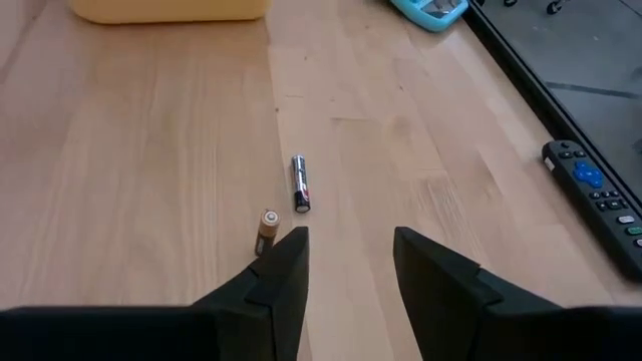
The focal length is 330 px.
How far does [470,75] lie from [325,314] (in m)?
0.330

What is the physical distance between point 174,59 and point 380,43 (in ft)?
0.737

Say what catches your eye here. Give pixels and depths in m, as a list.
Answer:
- silver battery (299, 185): 0.223 m
- black remote (597, 196): 0.273 m

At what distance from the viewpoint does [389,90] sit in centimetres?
32.4

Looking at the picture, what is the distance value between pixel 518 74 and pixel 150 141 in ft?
1.321

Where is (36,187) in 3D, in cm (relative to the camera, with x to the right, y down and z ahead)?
(-16.4, 0.2, 18.5)

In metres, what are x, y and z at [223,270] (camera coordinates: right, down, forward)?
(-0.056, 0.049, 0.184)

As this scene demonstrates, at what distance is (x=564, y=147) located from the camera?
308mm

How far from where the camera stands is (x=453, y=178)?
0.273 meters

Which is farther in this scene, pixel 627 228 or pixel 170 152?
pixel 627 228

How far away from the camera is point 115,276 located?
6.63 inches

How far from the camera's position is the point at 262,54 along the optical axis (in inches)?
12.15

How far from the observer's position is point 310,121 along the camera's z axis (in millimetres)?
271

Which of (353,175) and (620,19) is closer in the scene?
(353,175)

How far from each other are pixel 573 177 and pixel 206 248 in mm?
308

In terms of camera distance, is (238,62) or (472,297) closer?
(472,297)

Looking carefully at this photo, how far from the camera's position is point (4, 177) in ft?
0.604

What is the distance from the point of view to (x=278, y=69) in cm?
30.1
